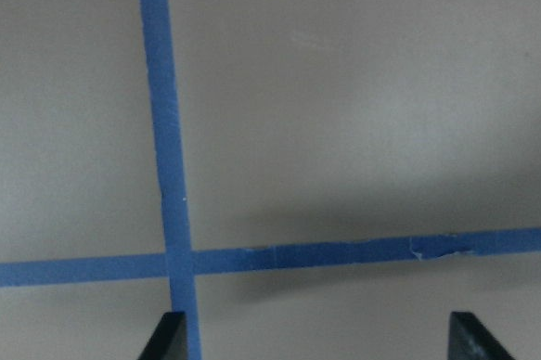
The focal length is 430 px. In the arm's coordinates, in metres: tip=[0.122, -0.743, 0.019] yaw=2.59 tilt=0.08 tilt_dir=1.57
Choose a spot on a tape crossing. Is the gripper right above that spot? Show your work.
Tape crossing: at (176, 264)
Going straight down, the gripper lands at: (310, 300)
Offset right in the picture ≈ -0.053 m
Offset up in the picture ≈ 0.017 m
Picture right, in the arm's axes = (cos(yaw), sin(yaw)) = (cos(2.59), sin(2.59)) = (-0.852, 0.524)
Picture up, in the arm's axes = (-sin(yaw), cos(yaw)) = (-0.524, -0.852)
Move = offset right · picture right + offset up · picture up = -0.053 · (-0.852, 0.524) + 0.017 · (-0.524, -0.852) = (0.036, -0.042) m
Goal = tip + move = (0.122, -0.743) + (0.036, -0.042) = (0.158, -0.785) m
Distance to move = √(0.036² + (-0.042)²) = 0.055 m
Lined up (within 0.02 m)? 0.055 ≥ 0.02, so no
